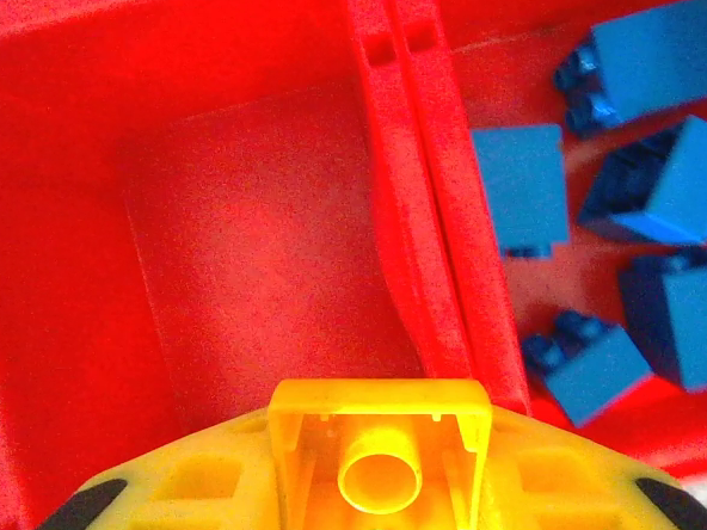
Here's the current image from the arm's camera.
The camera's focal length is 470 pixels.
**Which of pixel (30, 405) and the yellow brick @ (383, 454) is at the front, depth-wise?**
yellow brick @ (383, 454)

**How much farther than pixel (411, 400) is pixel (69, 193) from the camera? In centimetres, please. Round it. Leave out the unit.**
9

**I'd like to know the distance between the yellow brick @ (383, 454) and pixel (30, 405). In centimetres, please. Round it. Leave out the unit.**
10

